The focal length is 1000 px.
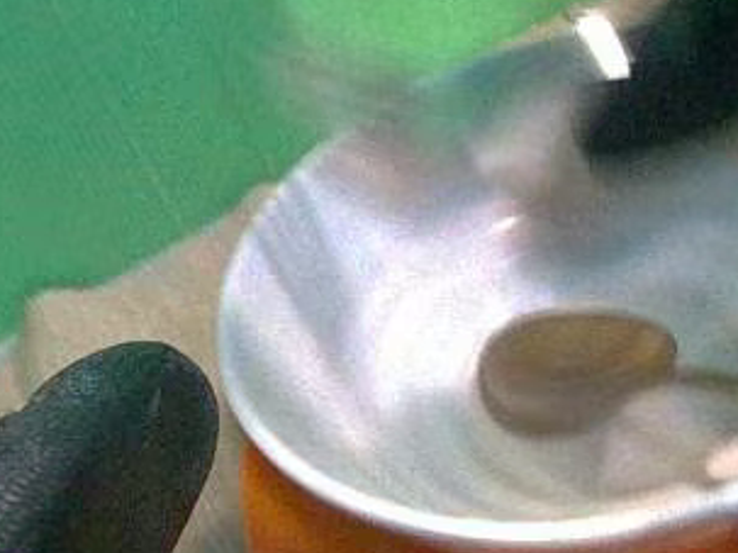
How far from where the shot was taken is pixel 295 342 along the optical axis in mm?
246

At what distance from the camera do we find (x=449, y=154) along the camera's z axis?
28.3 centimetres

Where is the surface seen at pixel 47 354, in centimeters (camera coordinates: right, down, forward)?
(-11.2, 2.7, 35.4)

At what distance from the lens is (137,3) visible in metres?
0.339

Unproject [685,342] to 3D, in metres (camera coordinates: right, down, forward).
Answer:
(0.082, 0.017, 0.251)

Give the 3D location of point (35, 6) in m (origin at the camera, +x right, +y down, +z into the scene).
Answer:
(-0.105, -0.085, 0.324)

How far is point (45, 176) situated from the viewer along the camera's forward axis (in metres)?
0.349

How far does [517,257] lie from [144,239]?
0.158 metres

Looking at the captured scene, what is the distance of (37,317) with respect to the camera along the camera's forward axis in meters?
0.363

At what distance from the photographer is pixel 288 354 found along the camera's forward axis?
24.2 centimetres

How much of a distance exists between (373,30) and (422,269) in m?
0.146

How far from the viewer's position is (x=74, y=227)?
14.21 inches

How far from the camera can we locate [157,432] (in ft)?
0.285

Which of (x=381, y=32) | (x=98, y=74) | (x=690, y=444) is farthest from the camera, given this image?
(x=381, y=32)

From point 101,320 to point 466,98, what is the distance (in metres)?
0.161

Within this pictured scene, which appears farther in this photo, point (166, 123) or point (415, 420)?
point (166, 123)

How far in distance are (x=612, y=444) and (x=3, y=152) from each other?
0.726ft

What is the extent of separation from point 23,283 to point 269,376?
0.163 m

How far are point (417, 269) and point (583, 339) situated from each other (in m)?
0.050

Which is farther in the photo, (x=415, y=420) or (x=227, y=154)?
(x=227, y=154)

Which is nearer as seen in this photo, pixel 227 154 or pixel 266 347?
pixel 266 347

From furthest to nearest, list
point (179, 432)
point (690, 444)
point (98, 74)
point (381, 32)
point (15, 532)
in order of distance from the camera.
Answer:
point (381, 32)
point (98, 74)
point (690, 444)
point (179, 432)
point (15, 532)

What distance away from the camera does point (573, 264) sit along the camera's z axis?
0.908ft
